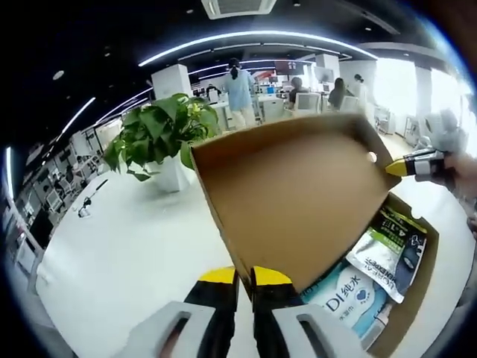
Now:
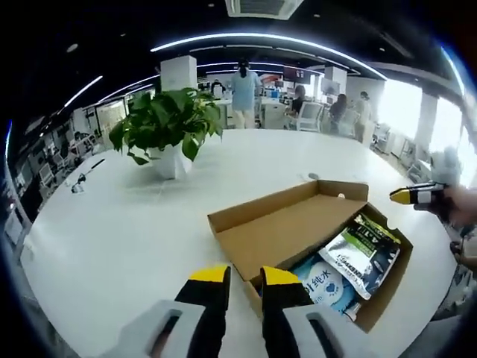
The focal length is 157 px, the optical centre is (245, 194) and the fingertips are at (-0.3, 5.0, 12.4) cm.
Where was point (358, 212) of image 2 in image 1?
[382, 205]
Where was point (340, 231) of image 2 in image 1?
[366, 229]
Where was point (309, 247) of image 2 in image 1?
[338, 253]
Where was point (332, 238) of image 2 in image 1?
[359, 238]
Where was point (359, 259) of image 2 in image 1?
[388, 258]
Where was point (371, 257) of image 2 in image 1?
[400, 254]
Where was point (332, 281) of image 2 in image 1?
[363, 287]
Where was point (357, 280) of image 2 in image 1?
[389, 282]
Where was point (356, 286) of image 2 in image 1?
[388, 289]
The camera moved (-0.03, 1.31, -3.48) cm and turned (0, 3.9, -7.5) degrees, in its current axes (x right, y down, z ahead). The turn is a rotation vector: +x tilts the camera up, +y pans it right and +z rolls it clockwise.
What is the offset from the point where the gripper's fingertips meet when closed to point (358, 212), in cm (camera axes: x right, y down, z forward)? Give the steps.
Match in image 1: (382, 205)
Lens distortion: too large to triangulate
Estimated depth ≈ 25.2 cm
Right of the camera ≈ 22.4 cm
Down from the camera ≈ 3.5 cm
Offset = (right, down, depth) - fingertips = (22.4, 3.5, 25.2) - (-0.3, 5.0, 12.4) = (22.7, -1.5, 12.8) cm
If I closed now, would that point be between the fingertips? no
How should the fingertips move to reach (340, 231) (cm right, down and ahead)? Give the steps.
Match in image 1: (366, 229)
Lens distortion: too large to triangulate
Estimated depth ≈ 24.0 cm
Right of the camera ≈ 17.1 cm
Down from the camera ≈ 6.7 cm
Offset = (right, down, depth) - fingertips = (17.1, 6.7, 24.0) - (-0.3, 5.0, 12.4) = (17.4, 1.7, 11.6) cm
If I closed now, would that point be between the fingertips? no
